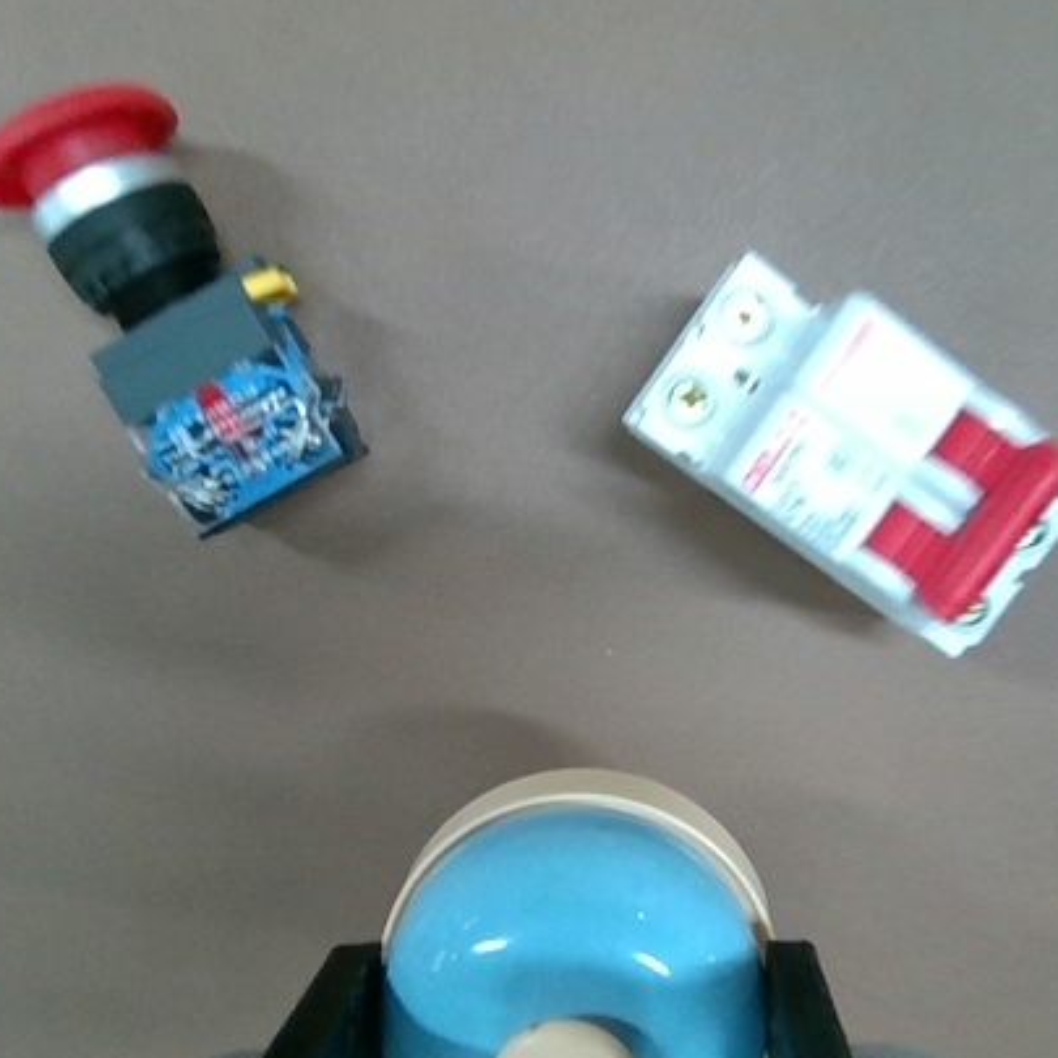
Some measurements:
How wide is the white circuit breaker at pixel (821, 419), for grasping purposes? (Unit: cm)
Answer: 3.8 cm
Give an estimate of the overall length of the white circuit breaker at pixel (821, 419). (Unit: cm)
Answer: 7.3 cm
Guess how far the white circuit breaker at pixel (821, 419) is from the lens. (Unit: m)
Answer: 0.156 m
